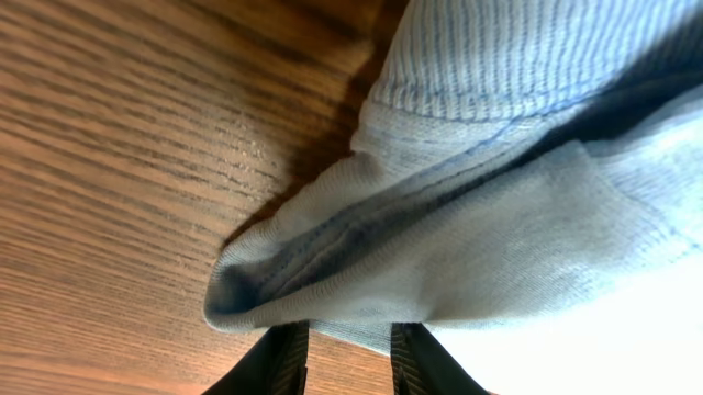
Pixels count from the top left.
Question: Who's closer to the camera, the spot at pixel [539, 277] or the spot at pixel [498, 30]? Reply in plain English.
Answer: Measured from the camera, the closer of the spot at pixel [539, 277] and the spot at pixel [498, 30] is the spot at pixel [498, 30].

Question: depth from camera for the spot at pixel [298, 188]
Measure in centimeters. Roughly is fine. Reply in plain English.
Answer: From the lens, the spot at pixel [298, 188] is about 7 cm away.

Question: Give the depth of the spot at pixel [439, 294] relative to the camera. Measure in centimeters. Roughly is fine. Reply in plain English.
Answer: From the lens, the spot at pixel [439, 294] is about 8 cm away.

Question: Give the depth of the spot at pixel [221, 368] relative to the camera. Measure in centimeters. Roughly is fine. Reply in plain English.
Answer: The spot at pixel [221, 368] is at a depth of 12 cm.

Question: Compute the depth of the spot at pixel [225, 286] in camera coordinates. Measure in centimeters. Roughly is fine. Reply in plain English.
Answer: The z-distance from the camera to the spot at pixel [225, 286] is 9 cm.

